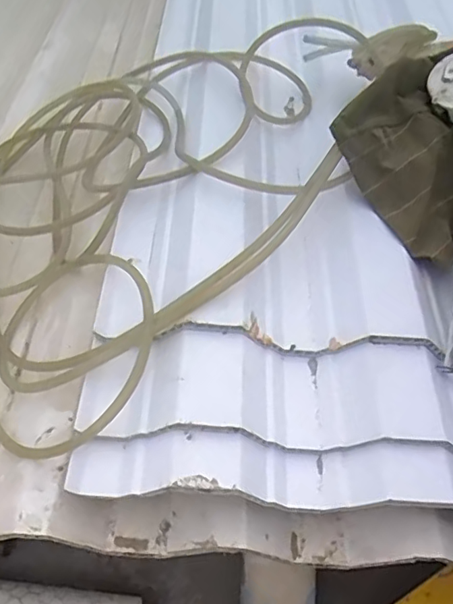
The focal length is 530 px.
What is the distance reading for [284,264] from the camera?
21.66 inches

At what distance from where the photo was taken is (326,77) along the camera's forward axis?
753mm

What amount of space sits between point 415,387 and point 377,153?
0.252 metres

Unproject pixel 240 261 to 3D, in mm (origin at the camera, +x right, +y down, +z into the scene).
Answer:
(13, -38, 502)

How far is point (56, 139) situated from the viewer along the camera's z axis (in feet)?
2.294

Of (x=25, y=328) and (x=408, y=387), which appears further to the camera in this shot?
(x=25, y=328)

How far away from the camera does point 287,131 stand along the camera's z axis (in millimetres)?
723

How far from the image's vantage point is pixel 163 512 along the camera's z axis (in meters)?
0.444

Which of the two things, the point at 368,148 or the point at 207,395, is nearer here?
the point at 207,395

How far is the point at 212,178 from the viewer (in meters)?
0.579

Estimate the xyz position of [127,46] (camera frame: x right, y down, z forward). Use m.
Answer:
(-0.168, -0.429, 0.909)

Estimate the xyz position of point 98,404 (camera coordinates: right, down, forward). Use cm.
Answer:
(-10.8, 8.7, 44.4)

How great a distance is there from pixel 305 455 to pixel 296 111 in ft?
1.625

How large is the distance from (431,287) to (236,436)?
0.255 metres

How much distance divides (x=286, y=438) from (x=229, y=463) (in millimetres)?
64

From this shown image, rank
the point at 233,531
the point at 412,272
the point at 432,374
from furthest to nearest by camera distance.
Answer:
the point at 412,272 > the point at 432,374 > the point at 233,531

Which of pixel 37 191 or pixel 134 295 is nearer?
pixel 134 295

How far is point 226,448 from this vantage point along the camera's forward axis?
0.411 metres

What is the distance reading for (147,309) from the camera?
18.19 inches

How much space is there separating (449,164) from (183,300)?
1.110 ft

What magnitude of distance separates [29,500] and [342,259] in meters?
0.371

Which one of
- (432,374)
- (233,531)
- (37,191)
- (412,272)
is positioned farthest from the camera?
(37,191)

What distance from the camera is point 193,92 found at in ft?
2.477
